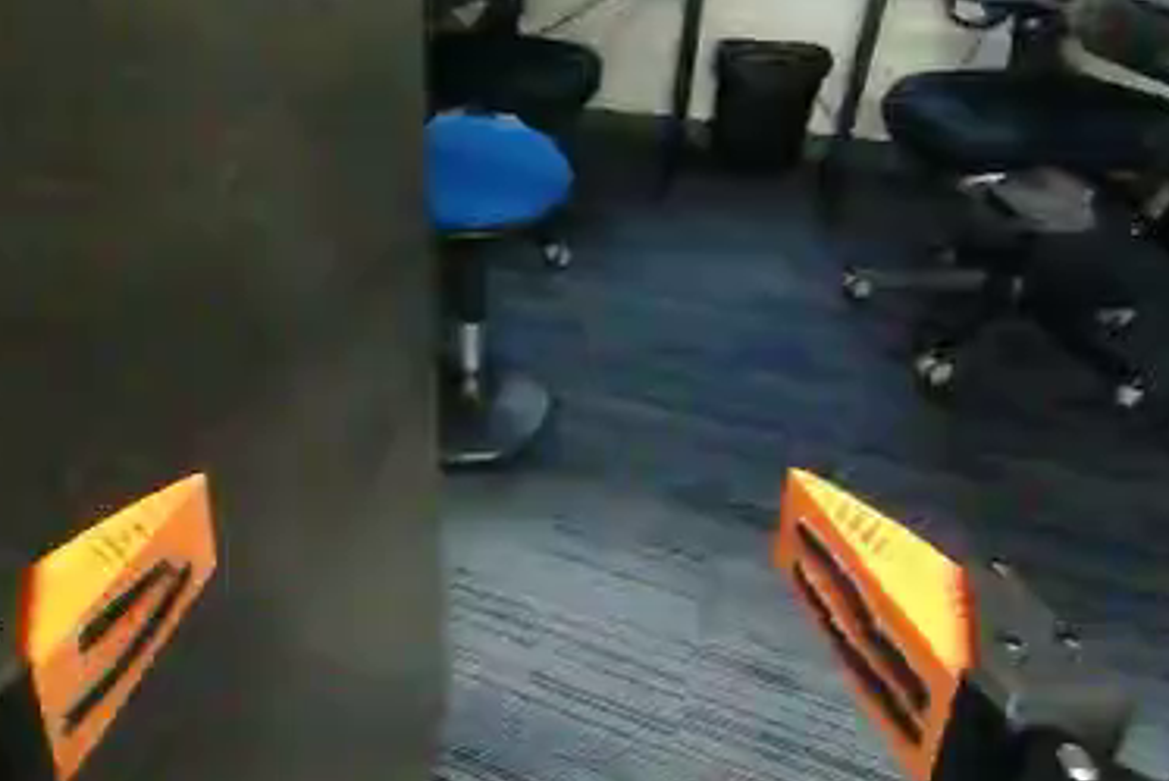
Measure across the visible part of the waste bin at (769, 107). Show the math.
Physical size ~ 33.1 cm
Endpoints: (713, 104), (813, 110)
Size in pixels = sqrt((813 - 713)**2 + (110 - 104)**2) = 100 px
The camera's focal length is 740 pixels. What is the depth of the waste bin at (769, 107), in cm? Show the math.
Distance = focal length * physical size / size in pixels = 740 * 33.1 / 100 = 244.9 cm
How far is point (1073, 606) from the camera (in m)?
1.118
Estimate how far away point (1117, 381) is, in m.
1.525
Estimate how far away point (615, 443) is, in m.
1.432
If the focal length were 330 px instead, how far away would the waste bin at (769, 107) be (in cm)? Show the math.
Distance = focal length * physical size / size in pixels = 330 * 33.1 / 100 = 109.2 cm
